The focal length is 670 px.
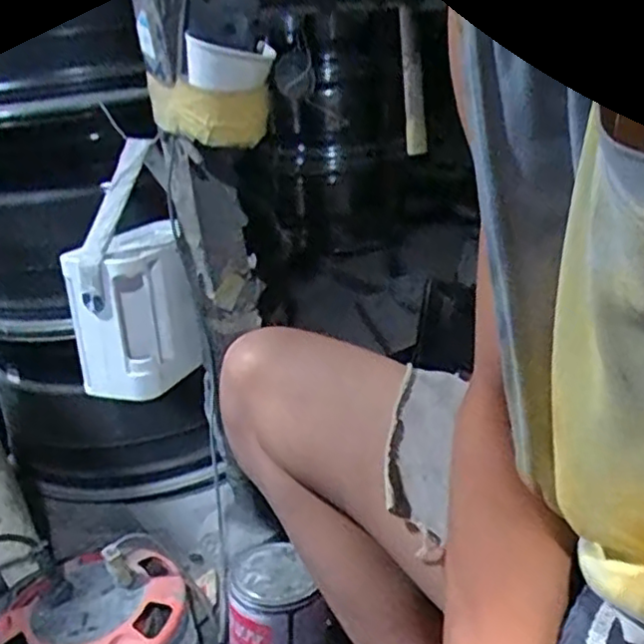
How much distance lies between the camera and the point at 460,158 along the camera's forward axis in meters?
1.867

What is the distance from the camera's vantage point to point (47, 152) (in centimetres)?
87.7

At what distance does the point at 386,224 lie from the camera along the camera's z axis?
174.4 cm

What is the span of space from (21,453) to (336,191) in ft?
3.211

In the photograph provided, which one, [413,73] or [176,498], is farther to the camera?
[176,498]

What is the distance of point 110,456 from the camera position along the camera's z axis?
102.9cm

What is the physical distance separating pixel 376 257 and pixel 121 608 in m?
1.169

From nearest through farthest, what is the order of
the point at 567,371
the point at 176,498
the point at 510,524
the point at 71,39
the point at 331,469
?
1. the point at 567,371
2. the point at 510,524
3. the point at 331,469
4. the point at 71,39
5. the point at 176,498

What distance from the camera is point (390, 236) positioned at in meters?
1.744

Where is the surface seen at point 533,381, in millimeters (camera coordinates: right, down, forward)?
(104, 29, 330)

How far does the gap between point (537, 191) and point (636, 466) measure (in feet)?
0.390

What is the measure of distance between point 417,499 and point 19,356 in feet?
2.151

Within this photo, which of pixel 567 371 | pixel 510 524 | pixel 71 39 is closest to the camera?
pixel 567 371

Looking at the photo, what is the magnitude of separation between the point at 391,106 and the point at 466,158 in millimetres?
263

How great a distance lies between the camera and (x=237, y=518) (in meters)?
0.820

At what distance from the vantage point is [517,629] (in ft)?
1.107

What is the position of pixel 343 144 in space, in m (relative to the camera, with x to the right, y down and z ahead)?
(0.055, -0.455, 1.709)

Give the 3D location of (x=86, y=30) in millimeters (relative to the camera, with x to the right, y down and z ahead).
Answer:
(-317, -392, 899)

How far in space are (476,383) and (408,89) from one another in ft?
1.953

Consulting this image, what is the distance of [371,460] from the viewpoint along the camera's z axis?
0.505 m

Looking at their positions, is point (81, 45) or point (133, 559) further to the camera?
point (81, 45)

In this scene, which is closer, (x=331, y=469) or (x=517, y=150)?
(x=517, y=150)

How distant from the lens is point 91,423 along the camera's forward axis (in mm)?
1005
